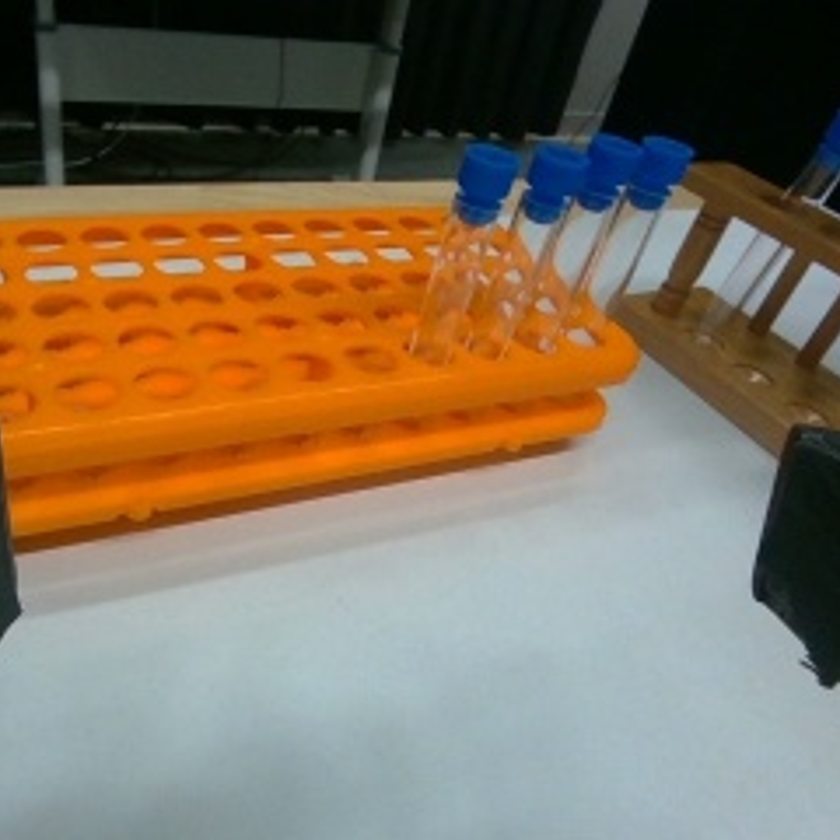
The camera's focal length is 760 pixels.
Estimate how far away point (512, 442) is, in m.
0.28
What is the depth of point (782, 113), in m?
1.21
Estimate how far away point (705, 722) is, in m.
0.22
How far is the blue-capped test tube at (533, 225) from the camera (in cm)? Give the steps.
Real size ≈ 7.1 cm
Opposite edges: (480, 356), (565, 149)
Size in the image = √((565 - 480)² + (356 - 149)²) = 224 px
Depth = focal length · real size / size in the image = 760 · 7.1 / 224 = 24.1 cm
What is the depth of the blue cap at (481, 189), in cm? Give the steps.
Real size ≈ 2.3 cm
Opposite edges: (471, 223), (496, 147)
Size in the image = √((496 - 471)² + (223 - 147)²) = 80 px
Depth = focal length · real size / size in the image = 760 · 2.3 / 80 = 21.8 cm
